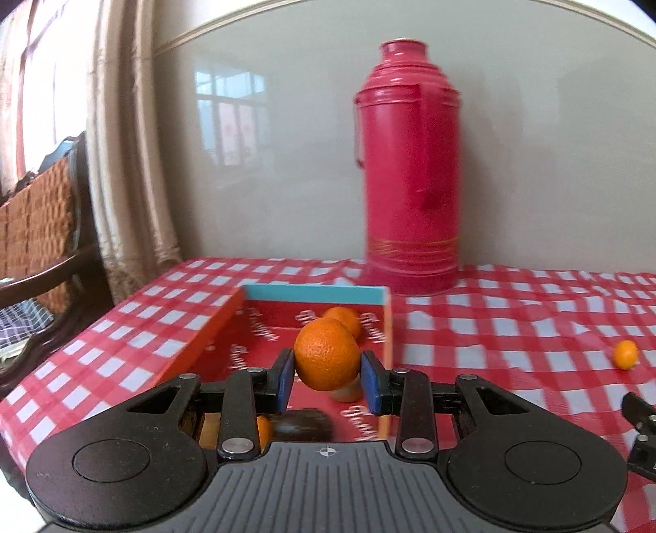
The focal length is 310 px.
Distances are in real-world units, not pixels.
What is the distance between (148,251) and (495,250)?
0.717m

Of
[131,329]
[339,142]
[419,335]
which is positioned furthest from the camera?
[339,142]

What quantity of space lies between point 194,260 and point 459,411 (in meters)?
0.624

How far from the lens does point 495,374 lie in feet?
0.830

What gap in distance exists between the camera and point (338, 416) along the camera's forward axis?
0.233m

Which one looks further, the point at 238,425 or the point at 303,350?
the point at 303,350

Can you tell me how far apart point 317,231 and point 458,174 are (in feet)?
0.953

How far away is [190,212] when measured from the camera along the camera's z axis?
64.7 centimetres

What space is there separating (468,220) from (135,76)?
0.745 meters

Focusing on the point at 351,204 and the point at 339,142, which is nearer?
the point at 339,142

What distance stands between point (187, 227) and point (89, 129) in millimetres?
357

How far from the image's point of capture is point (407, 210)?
0.369m

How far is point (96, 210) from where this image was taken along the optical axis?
0.527 m

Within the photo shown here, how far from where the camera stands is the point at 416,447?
0.060 metres

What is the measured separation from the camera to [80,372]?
27.5 centimetres

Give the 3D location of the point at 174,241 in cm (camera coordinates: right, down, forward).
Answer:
(-35.2, -9.8, 63.7)

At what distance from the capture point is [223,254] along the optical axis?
66.3 centimetres

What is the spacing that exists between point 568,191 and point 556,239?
0.304 ft

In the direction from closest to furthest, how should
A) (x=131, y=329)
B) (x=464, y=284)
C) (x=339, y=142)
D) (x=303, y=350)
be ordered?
(x=303, y=350) < (x=131, y=329) < (x=464, y=284) < (x=339, y=142)

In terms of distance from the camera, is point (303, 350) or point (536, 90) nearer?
point (303, 350)

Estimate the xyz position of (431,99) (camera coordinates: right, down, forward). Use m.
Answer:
(0.111, -0.198, 0.273)

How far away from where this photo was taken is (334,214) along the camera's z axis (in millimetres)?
553

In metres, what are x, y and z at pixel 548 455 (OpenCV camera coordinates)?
(0.049, 0.038, 0.047)
